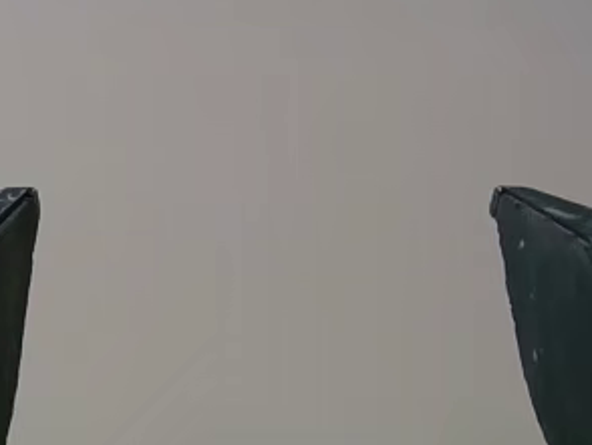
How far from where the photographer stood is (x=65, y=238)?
26.6 centimetres

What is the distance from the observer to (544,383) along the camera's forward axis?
0.364 feet

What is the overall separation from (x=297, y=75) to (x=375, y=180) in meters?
0.080

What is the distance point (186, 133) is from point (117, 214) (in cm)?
5.7

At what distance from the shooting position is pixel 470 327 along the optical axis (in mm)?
258

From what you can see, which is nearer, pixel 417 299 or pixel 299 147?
pixel 417 299

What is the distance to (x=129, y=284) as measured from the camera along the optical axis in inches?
9.97

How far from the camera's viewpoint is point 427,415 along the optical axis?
0.230 metres

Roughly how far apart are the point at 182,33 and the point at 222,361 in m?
0.205

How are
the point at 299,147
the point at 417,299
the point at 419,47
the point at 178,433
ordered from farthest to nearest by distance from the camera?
the point at 419,47 > the point at 299,147 > the point at 417,299 > the point at 178,433

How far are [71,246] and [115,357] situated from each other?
0.050m

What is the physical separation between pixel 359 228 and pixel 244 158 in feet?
0.184

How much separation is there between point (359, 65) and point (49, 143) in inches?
6.01

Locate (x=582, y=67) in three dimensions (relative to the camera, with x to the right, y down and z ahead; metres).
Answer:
(0.139, -0.076, 0.399)

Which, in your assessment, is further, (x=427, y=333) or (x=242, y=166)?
(x=242, y=166)

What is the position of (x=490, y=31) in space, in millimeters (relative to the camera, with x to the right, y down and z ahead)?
(100, -100, 420)

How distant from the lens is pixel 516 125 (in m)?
0.351

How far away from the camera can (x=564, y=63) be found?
399 millimetres

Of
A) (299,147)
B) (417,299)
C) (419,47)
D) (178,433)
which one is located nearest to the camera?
(178,433)

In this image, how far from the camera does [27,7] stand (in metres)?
0.392

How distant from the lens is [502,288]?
273 millimetres

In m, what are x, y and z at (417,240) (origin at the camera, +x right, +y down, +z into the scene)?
(0.042, 0.006, 0.286)
